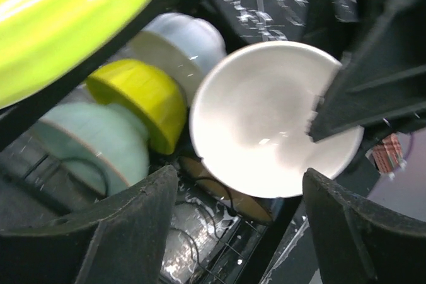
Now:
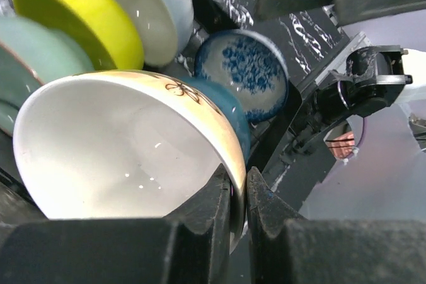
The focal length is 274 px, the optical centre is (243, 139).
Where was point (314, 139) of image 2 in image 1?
[356, 156]
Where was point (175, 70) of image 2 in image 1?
hidden
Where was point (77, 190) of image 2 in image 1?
hidden
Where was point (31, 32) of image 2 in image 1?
[96, 117]
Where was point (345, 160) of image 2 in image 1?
[391, 175]
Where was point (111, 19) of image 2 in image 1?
[155, 90]
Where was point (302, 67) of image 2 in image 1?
hidden
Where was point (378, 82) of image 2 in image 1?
[420, 106]
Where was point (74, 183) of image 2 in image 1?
hidden
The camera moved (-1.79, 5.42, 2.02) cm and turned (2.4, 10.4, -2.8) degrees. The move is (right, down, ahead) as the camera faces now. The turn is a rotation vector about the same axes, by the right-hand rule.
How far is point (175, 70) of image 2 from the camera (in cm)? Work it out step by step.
Match in image 1: hidden, so can't triangulate
Depth: about 35.3 cm
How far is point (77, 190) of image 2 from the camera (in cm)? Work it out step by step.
Match in image 1: hidden, so can't triangulate
Depth: about 14.6 cm
